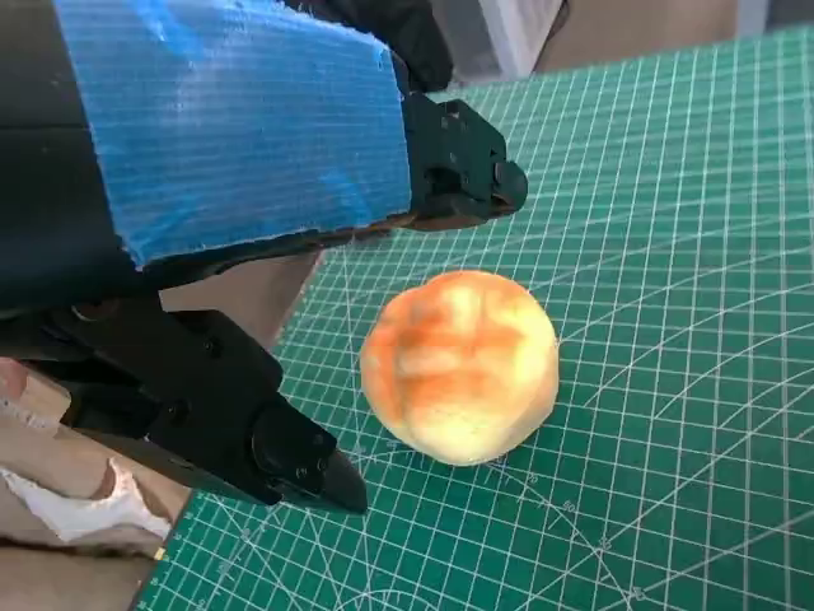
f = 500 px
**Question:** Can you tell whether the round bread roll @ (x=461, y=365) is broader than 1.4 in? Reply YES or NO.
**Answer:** YES

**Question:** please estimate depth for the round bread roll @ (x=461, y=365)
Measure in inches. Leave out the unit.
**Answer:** 6.7

